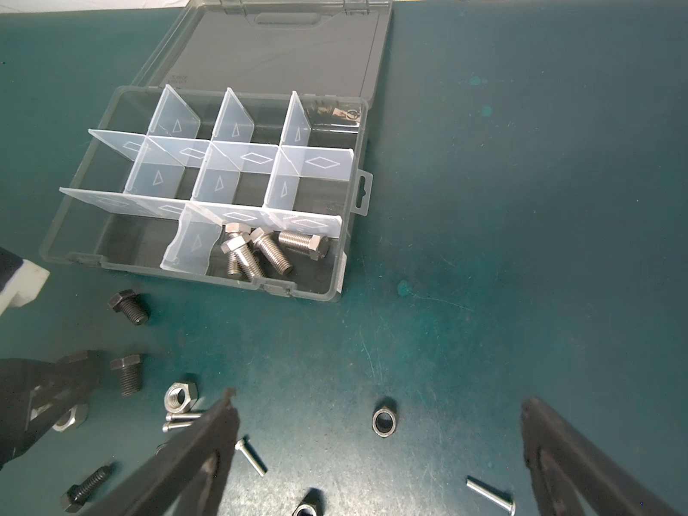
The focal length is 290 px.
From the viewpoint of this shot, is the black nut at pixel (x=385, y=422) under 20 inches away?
Yes.
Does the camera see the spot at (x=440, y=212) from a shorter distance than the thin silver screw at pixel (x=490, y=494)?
No.
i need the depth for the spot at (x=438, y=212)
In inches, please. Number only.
11.9
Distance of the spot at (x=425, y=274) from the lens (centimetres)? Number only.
28.8
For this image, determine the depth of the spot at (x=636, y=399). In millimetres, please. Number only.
222
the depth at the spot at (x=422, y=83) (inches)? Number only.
13.9
